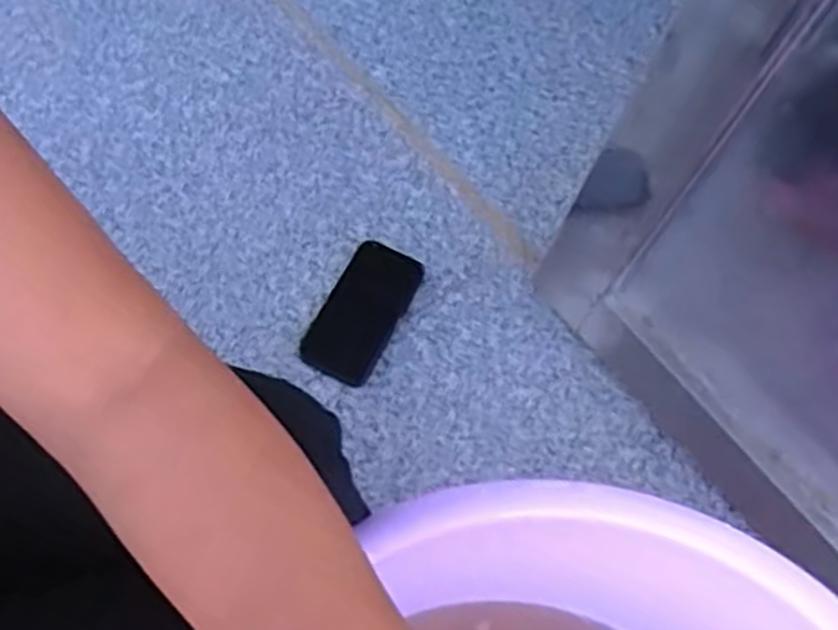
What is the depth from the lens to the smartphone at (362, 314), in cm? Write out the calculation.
Edges: (396, 250), (325, 375)
Real size across the line of sight ≈ 14.7 cm
Size in the image = √((396 - 325)² + (375 - 250)²) = 144 px
Focal length ≈ 840 px
Distance from the camera = focal length × real size / size in the image = 840 × 14.7 / 144 = 85.8 cm
